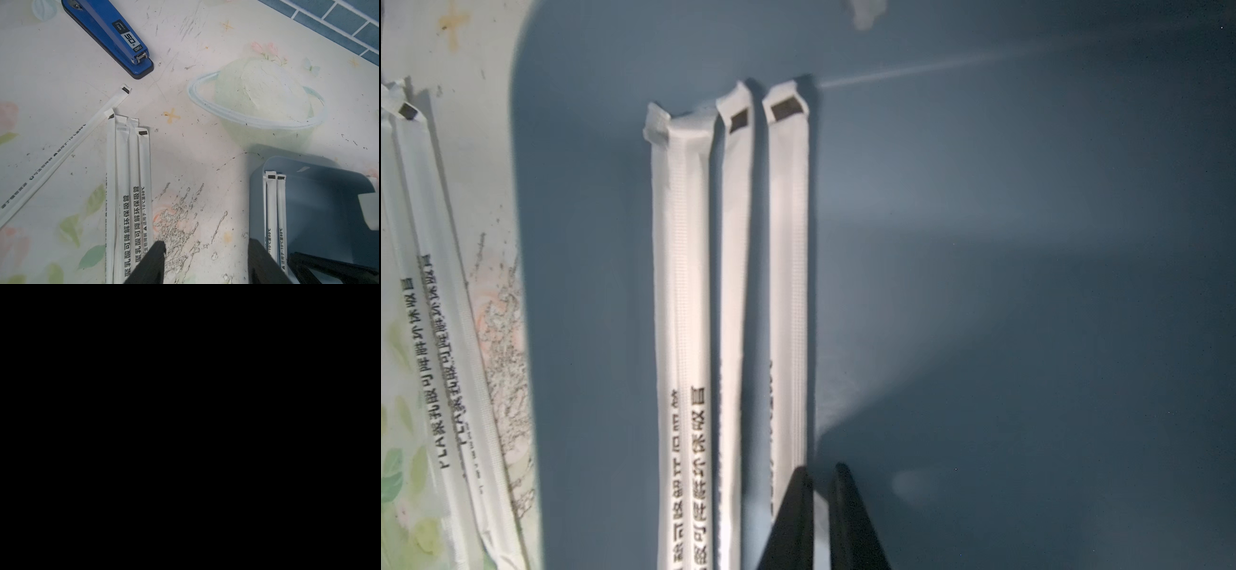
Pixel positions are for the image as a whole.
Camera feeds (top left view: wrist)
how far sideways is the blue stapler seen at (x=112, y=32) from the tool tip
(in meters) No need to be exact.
Estimate: 0.11 meters to the left.
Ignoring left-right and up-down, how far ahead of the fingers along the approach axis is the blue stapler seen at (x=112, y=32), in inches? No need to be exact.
About 7 inches, forward only.
